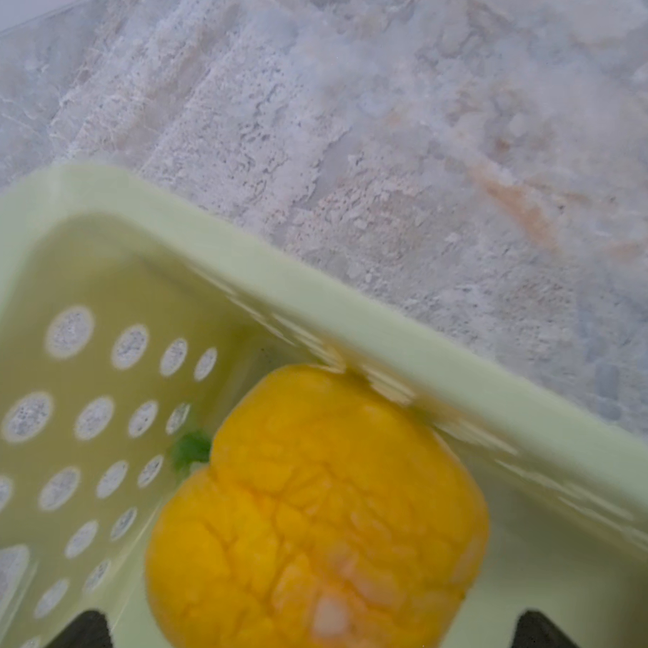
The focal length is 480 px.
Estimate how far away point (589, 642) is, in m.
0.125
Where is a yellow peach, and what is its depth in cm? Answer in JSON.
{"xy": [313, 531], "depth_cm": 8.3}
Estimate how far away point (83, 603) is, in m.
0.128
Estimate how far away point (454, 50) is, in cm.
14.5
